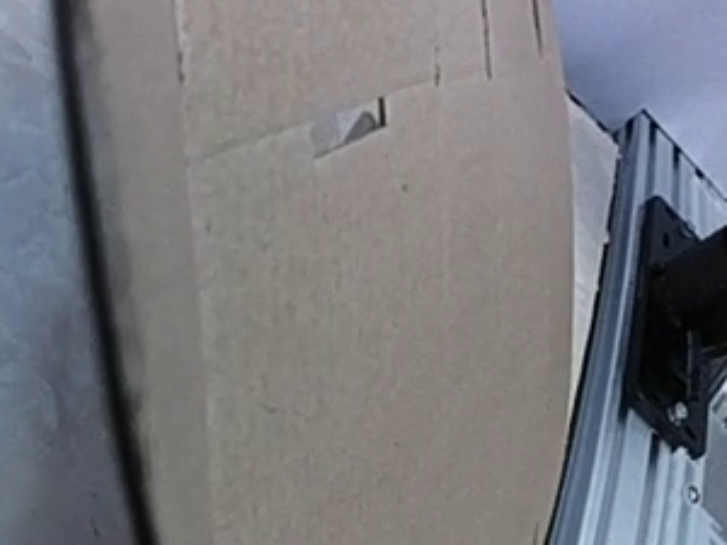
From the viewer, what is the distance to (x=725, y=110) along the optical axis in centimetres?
66.5

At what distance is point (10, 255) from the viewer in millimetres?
280

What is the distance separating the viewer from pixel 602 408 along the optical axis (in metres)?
0.445

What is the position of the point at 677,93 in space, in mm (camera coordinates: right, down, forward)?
(259, -149, 667)

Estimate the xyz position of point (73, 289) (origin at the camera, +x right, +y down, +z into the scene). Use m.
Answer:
(-0.101, 0.005, 0.288)

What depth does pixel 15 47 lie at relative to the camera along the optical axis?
0.329 metres

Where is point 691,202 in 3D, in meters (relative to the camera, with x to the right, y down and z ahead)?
(0.264, -0.060, 0.657)

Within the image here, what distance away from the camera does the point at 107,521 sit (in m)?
0.253

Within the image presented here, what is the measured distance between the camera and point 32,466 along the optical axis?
0.247 meters

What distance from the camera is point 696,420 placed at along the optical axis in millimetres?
481

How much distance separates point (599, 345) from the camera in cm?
47.2

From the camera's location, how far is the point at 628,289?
521 mm
